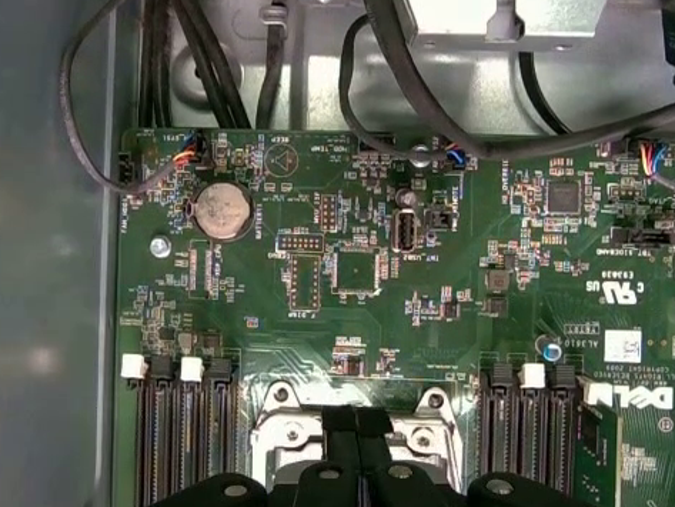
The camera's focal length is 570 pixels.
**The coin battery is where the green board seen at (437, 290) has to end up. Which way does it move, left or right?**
left

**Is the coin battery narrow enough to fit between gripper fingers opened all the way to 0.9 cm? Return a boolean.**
false

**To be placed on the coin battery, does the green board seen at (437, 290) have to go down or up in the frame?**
up

